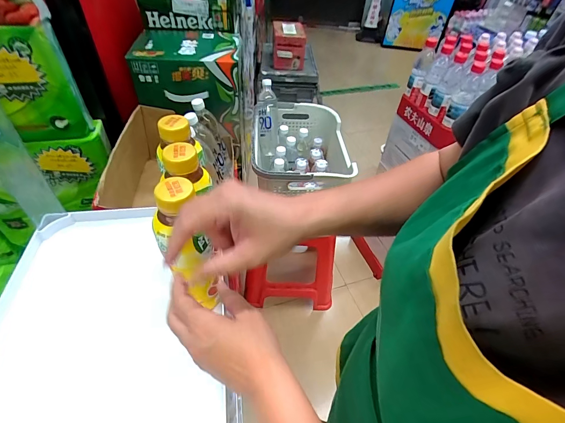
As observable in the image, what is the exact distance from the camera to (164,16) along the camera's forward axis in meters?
1.019

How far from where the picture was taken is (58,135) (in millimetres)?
816

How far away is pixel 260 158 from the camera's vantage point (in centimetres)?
108.0

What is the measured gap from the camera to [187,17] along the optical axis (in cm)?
102.6

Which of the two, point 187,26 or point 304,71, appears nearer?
point 187,26

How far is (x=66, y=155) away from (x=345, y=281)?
115.6cm

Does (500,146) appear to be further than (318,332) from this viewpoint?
No

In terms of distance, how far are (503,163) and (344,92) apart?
275.8 cm

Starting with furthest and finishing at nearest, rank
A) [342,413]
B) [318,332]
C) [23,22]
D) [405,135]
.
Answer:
[318,332] → [405,135] → [23,22] → [342,413]

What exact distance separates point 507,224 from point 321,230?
145 mm

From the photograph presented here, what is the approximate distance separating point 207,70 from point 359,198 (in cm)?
68.4

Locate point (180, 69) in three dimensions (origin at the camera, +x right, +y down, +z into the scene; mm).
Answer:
(-271, -378, 819)

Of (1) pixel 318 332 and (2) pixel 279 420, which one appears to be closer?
(2) pixel 279 420

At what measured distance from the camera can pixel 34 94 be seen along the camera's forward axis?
0.747 meters

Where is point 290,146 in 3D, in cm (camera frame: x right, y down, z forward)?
(2.6, -21.6, 102.7)

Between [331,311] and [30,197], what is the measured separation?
45.09 inches

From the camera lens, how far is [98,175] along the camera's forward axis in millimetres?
917

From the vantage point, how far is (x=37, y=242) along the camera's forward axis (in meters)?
0.513

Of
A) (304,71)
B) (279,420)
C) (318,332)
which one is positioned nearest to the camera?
(279,420)

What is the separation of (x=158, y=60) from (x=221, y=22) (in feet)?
1.110

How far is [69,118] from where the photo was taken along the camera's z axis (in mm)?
808

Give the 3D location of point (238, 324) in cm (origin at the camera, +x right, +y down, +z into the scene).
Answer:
(-4.0, 10.2, 27.8)

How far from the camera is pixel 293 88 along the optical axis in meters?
2.215
